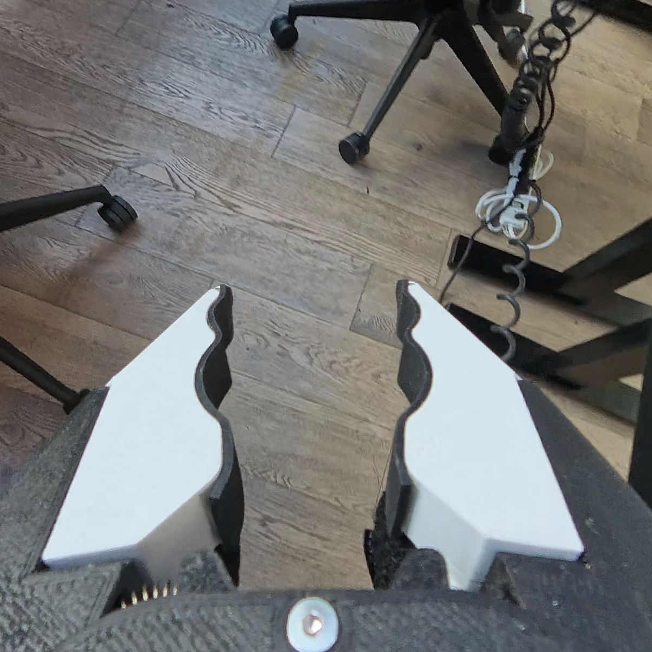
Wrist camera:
Q: Kindly provide the distance between pixel (326,49) and pixel (596,347).
(A) 49 cm (B) 97 cm (C) 69 cm (D) 136 cm
A: (B) 97 cm
Q: distance from camera to pixel (326,49)?
(A) 247 cm (B) 167 cm (C) 76 cm (D) 113 cm
A: (D) 113 cm
Q: Say how far pixel (171,134) is from pixel (50,166).
(A) 26 cm (B) 13 cm
A: (A) 26 cm
Q: depth of pixel (596,347)
(A) 79 cm (B) 164 cm (C) 114 cm (D) 237 cm
A: (A) 79 cm
Q: Estimate how far pixel (423,311) lies from pixel (499,605) in the physical scene.
(A) 12 cm (B) 20 cm (C) 7 cm
A: (C) 7 cm
Q: How far into the scene is pixel (386,351), counting from the camera?
(A) 91 cm (B) 177 cm (C) 46 cm (D) 346 cm
A: (A) 91 cm
